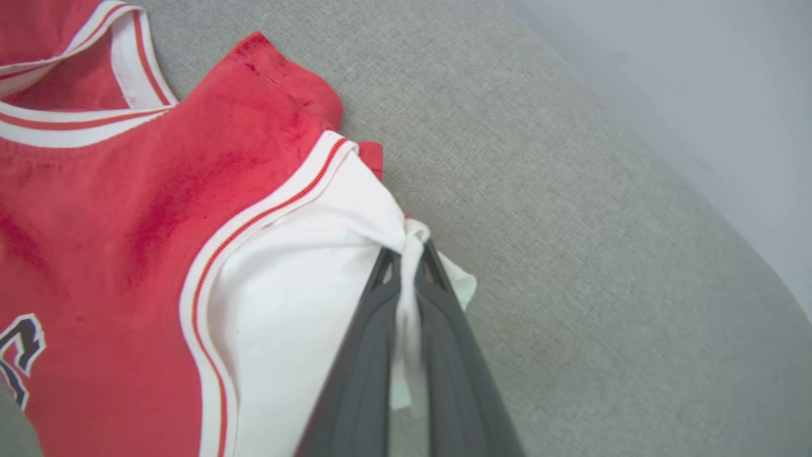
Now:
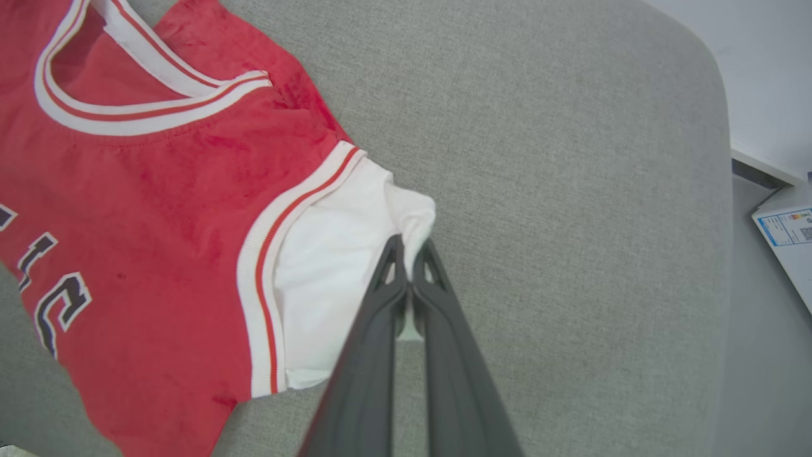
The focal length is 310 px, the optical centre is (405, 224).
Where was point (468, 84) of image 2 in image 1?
[561, 391]
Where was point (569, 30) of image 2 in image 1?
[693, 339]
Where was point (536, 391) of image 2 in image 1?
out of view
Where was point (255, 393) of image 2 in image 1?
out of view
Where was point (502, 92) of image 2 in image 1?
[593, 411]
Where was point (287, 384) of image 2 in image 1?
out of view
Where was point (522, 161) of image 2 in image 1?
out of view
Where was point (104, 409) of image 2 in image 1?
out of view
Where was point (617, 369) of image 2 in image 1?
out of view
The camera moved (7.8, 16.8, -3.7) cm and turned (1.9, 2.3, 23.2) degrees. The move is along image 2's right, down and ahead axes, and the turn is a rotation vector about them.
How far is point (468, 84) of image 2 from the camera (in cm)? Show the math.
Same point in image 1: (561, 391)
Lens distortion: small
Corrected for the turn = (561, 391) rotated by (-1.9, -2.3, -23.2) degrees = (602, 328)
Parallax in y = 328 - 84 = 244 px
Pixels from centre = 328 - 224 = 104 px
Depth = (focal length * move down - pixels from centre * move ahead) / parallax = (310 * 16.8 - 104 * (-3.7)) / 244 = (5208 - (-384.8)) / 244 = 5592.8 / 244 = 22.9 cm
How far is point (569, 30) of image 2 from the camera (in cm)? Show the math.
Same point in image 1: (693, 339)
Lens distortion: too large to triangulate
Depth by eye ≈ 25.9 cm
